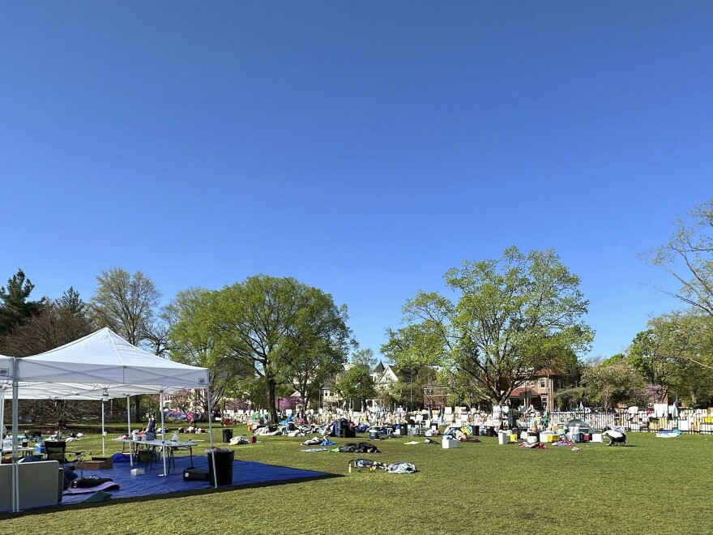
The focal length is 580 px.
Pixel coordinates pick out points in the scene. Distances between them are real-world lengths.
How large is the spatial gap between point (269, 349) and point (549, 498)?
118ft

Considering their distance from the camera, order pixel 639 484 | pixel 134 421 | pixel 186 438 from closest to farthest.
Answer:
pixel 639 484, pixel 186 438, pixel 134 421

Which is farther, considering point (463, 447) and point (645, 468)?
point (463, 447)

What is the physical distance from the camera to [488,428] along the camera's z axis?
29.1m

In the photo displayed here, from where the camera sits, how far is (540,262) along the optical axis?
40.8 meters

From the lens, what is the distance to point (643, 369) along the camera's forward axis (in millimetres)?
58812

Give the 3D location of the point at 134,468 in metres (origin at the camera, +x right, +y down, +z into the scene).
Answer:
(-5.82, 5.25, 15.17)

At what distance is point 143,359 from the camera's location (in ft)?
40.6

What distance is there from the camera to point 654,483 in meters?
11.7

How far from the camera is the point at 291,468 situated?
49.1 feet

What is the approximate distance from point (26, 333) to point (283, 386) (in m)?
20.5

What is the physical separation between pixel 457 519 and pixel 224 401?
62.1 meters

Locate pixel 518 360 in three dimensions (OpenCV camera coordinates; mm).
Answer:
(11098, 6338, 39625)

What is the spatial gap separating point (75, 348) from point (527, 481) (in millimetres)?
9743

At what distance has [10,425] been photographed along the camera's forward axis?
39.8 metres

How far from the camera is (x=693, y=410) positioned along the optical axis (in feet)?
148

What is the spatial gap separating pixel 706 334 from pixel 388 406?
51.2 metres

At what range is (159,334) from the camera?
172 ft

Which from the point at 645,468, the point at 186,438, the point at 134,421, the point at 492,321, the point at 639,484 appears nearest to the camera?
the point at 639,484

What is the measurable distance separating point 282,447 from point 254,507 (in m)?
14.0

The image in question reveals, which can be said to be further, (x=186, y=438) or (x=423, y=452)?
(x=186, y=438)

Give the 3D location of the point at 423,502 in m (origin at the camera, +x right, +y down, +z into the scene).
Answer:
(1.12, 3.94, 9.73)

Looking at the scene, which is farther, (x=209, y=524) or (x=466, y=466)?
(x=466, y=466)
